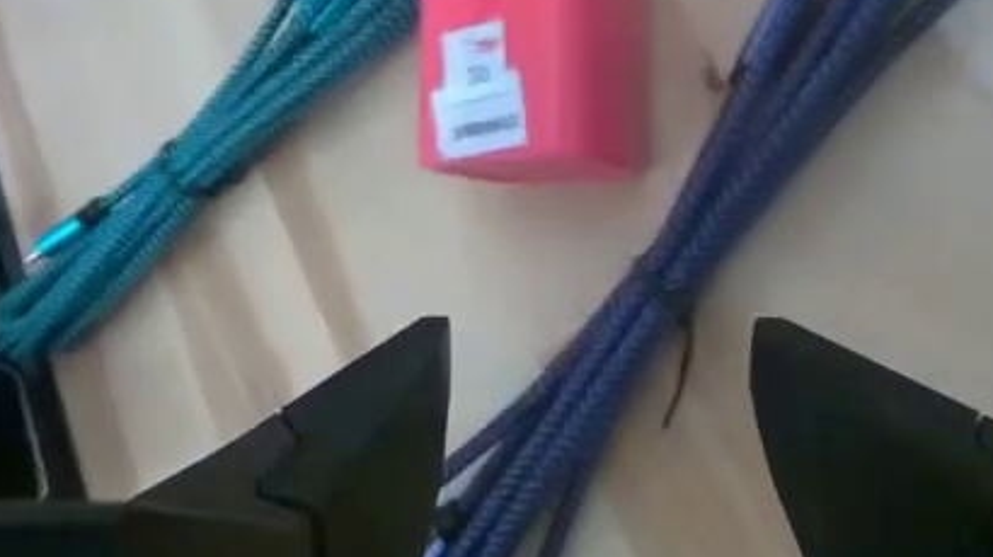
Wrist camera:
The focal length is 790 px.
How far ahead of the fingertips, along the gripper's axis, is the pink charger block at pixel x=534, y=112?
I'd say 0.022m.
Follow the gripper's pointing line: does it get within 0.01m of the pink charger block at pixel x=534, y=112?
No.
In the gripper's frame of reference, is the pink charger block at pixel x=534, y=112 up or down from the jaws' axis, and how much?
It's 0.028m up.
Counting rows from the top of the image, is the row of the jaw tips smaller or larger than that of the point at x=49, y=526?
The row number is smaller for the jaw tips.
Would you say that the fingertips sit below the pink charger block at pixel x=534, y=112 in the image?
Yes.
